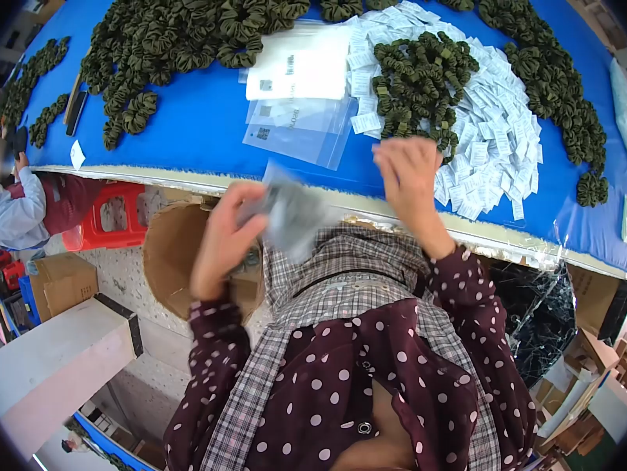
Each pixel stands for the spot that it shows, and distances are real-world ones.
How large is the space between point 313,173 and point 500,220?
390 mm

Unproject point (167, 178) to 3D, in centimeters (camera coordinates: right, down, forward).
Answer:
(-30.4, -11.6, 42.3)

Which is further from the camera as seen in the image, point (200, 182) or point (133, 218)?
point (133, 218)

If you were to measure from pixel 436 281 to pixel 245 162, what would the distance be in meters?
0.39

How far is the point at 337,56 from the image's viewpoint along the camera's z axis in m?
0.35

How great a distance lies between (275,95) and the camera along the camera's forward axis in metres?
0.38

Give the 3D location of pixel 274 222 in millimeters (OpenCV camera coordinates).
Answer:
(-55, -18, 337)

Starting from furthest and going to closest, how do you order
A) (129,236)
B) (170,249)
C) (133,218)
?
(133,218)
(129,236)
(170,249)

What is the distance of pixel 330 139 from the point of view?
39.6cm

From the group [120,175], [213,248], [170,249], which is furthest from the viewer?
[170,249]

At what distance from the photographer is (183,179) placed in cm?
42.1

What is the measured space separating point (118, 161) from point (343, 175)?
53.8cm

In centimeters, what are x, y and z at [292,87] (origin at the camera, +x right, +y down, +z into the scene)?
(-3.9, -26.7, 37.5)

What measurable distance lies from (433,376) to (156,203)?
1461mm

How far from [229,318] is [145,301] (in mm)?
1333

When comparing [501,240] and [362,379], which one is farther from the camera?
[501,240]

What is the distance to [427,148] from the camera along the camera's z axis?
0.28 m

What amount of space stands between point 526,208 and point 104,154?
1024mm

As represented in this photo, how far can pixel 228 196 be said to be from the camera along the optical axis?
0.30 meters

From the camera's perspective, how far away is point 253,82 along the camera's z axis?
1.240ft

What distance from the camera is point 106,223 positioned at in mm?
1196

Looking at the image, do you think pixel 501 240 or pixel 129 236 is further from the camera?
pixel 129 236

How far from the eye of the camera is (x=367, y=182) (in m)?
0.40
